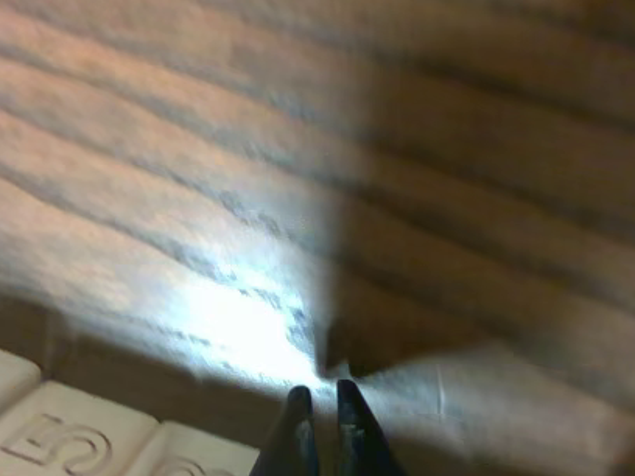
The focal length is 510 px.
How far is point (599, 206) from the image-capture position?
8.8 cm

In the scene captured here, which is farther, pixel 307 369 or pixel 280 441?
pixel 307 369

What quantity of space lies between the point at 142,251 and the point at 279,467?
59 mm

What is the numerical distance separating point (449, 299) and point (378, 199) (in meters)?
0.023

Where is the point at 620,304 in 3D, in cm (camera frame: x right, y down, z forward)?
(5.5, 1.2, 9.2)

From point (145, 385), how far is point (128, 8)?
0.260 feet

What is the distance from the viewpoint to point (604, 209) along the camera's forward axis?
8.8 centimetres

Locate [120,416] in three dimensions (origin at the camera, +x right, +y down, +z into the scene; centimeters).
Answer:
(-4.4, 4.0, 11.2)

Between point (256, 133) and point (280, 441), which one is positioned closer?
point (280, 441)

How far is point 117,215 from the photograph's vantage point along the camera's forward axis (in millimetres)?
105

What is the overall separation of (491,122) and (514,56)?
0.036 ft

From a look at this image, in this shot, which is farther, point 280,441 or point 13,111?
point 13,111

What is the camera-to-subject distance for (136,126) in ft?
0.326

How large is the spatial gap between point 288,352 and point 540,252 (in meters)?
0.053

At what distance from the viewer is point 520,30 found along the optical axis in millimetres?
84

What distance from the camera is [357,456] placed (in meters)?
0.066

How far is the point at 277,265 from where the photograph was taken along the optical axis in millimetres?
101

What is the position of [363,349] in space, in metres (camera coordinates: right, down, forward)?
(0.009, 0.023, 0.103)

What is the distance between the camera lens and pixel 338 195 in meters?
0.096

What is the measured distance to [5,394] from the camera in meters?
0.107

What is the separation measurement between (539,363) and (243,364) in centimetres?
6.0
